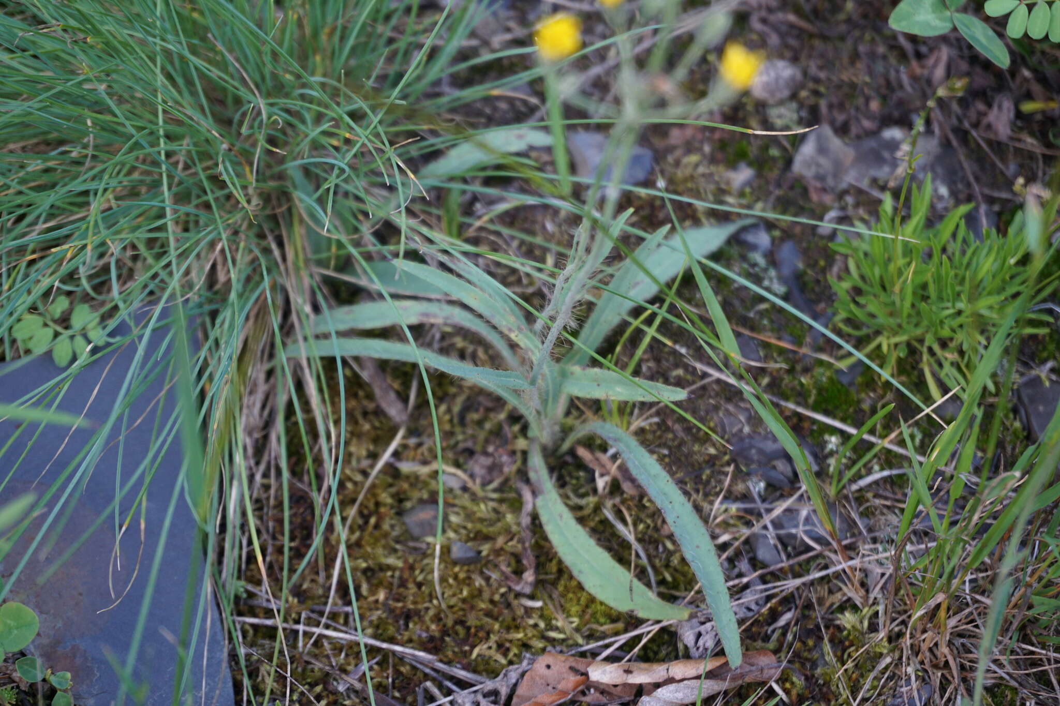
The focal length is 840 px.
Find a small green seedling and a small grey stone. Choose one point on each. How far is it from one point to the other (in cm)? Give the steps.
Small green seedling: pixel (58, 329), depth ≈ 26.9 cm
Small grey stone: pixel (594, 152), depth ≈ 32.7 cm
Difference across the image ≈ 19.1 cm
Depth difference = 32.7 - 26.9 = 5.8 cm
Straight-line distance = √(difference across the image² + depth difference²) = √(19.1² + 5.8²) = 20.0 cm
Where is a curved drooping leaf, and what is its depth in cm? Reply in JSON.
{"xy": [429, 359], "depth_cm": 24.1}
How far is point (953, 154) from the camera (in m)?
0.320
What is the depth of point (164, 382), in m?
0.273
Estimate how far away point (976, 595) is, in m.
0.237
